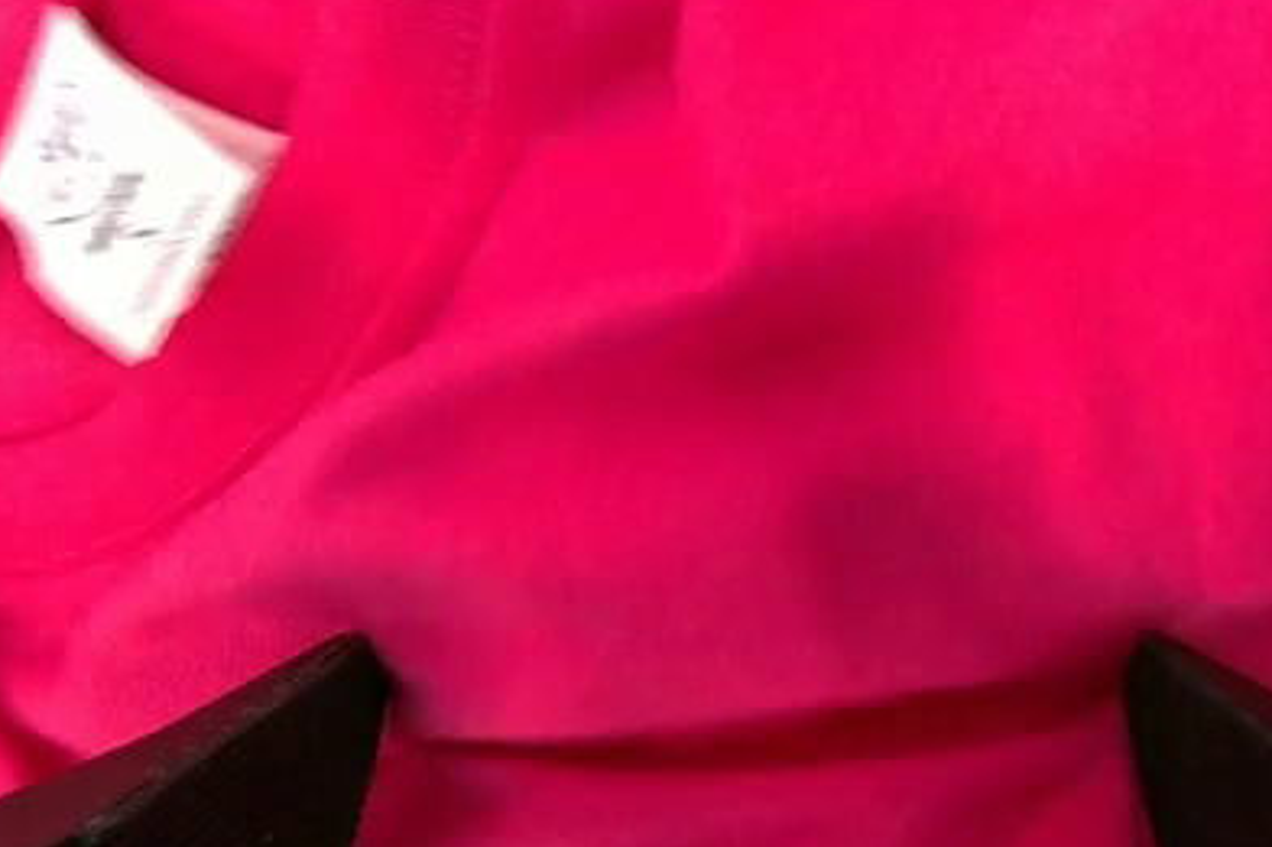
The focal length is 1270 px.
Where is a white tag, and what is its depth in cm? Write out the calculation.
Location: (111, 189)
Edges: (7, 131), (218, 259)
Span in the image = √((218 − 7)² + (259 − 131)²) = 247 px
Actual span ≈ 2.6 cm
Distance from the camera = focal length × actual span ÷ span in the image = 1270 × 2.6 ÷ 247 = 13.4 cm
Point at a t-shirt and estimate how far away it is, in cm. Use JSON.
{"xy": [906, 215], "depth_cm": 12.4}
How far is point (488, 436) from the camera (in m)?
0.134
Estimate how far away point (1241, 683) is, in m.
0.127
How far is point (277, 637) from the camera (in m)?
0.143
